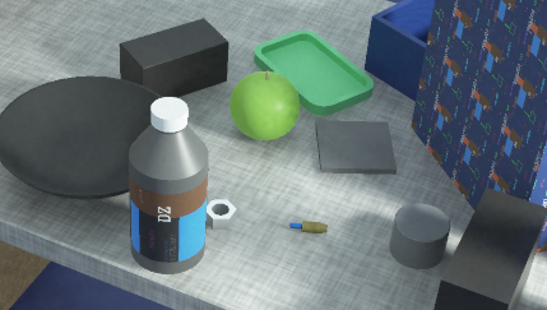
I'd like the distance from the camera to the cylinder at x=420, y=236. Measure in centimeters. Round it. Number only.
102

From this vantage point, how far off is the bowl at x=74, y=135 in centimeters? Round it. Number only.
114

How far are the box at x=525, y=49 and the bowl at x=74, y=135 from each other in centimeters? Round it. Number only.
45

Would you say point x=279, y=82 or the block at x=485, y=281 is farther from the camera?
point x=279, y=82

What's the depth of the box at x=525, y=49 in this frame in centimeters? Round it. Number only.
97

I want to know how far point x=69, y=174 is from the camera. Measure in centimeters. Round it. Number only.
110

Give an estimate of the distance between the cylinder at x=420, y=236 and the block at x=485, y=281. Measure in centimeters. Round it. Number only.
12

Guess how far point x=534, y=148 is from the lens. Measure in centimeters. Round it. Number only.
98

